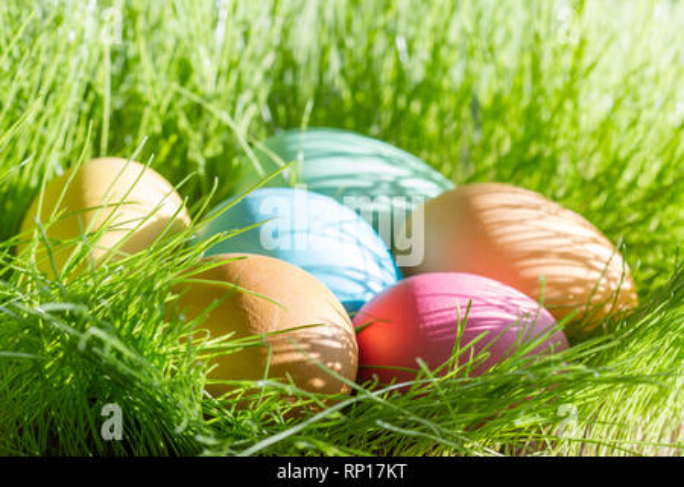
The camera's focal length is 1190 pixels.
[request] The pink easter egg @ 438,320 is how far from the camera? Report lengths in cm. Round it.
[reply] 27 cm
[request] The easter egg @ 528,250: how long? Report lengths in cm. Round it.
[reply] 6 cm
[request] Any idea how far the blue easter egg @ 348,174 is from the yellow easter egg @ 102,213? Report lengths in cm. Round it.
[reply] 7 cm
